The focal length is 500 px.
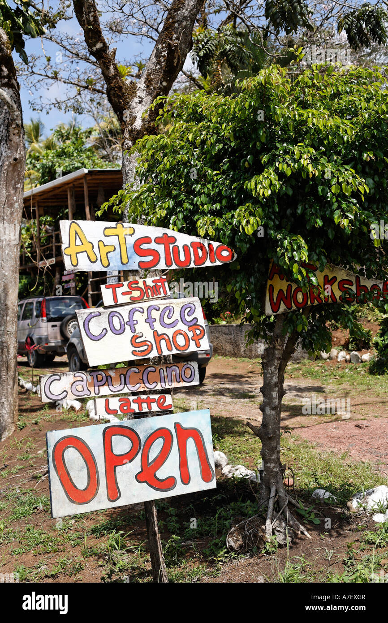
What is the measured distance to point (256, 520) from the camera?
4301mm

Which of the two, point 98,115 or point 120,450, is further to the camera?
point 98,115

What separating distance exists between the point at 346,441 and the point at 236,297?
364cm

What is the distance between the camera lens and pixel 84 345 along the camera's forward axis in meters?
3.29

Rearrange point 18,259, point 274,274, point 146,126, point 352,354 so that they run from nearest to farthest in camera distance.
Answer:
point 274,274 < point 146,126 < point 18,259 < point 352,354

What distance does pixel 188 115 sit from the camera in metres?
4.18

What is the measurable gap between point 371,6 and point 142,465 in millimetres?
12434

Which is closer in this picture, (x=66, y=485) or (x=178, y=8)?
(x=66, y=485)

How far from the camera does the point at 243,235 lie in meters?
3.74

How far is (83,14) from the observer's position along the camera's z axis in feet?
21.0

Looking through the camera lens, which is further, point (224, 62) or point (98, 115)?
point (98, 115)

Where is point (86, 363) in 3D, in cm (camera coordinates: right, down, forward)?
(-229, 111, 1065)

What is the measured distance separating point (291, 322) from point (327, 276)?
19.9 inches

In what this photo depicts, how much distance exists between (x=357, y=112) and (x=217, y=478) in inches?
154

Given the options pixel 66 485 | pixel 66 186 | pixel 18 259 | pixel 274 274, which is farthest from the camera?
pixel 66 186

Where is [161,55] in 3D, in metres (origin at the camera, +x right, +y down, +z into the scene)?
(-0.41, -3.21, 6.29)

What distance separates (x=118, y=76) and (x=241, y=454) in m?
5.00

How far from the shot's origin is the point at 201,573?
3809 millimetres

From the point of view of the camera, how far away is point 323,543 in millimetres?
4086

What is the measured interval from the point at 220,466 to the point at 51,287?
662 inches

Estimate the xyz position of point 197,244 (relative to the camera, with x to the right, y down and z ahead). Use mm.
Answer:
(25, -502, 3738)

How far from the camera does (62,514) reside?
10.3ft

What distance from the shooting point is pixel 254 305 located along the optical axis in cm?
407
